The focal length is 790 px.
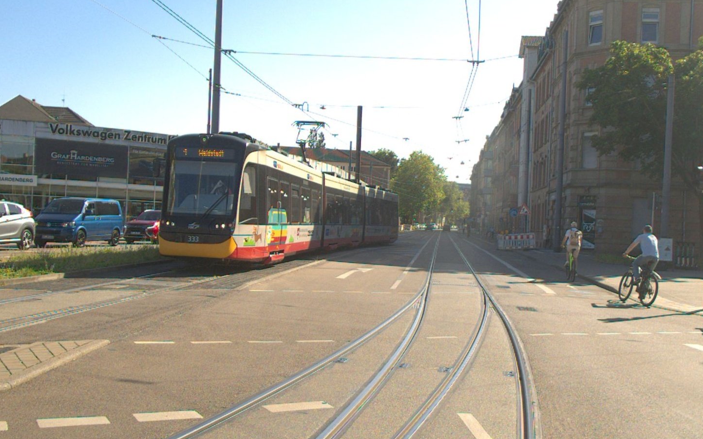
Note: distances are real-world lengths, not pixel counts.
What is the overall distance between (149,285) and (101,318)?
18.2 feet

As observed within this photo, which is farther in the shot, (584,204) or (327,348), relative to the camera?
(584,204)

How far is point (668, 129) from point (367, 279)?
21386 mm

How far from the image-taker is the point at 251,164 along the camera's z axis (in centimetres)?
2053

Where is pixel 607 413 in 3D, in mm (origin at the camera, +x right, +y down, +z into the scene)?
(2282, 1654, 6995)

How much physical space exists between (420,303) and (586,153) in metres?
34.3

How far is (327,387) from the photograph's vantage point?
304 inches

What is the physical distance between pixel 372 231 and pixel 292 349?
35346 millimetres

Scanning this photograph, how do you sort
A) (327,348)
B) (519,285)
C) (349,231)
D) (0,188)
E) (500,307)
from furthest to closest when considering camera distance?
(0,188), (349,231), (519,285), (500,307), (327,348)

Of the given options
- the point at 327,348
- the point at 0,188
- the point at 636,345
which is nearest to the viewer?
the point at 327,348

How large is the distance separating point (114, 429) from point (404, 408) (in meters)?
2.50

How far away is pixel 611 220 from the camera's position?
4605 cm

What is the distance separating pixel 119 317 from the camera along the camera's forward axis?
39.1ft

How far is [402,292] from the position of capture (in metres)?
18.6

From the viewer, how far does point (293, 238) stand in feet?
83.7

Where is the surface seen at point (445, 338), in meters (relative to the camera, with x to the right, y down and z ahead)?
(1.36, 1.64, 11.42)

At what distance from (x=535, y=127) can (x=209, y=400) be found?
64828mm

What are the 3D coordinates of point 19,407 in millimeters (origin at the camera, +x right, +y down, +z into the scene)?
(-2698, 1456, 6416)

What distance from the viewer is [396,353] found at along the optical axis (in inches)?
390

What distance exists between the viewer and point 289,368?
8541mm

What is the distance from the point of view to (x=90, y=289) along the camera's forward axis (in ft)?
53.2

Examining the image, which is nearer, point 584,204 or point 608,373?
point 608,373

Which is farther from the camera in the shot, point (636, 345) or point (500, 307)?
point (500, 307)
